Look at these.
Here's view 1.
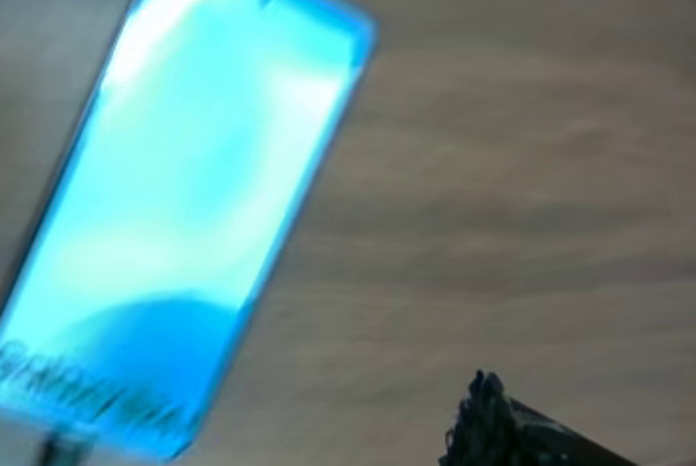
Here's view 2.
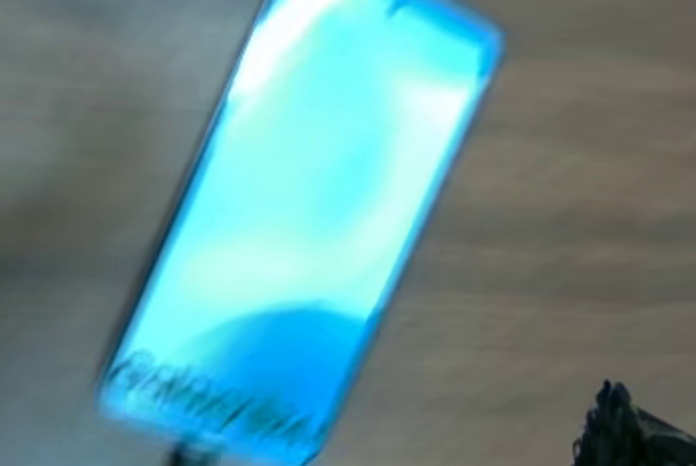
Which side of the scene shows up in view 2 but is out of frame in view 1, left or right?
left
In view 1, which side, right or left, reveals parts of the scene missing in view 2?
right
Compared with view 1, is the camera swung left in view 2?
yes
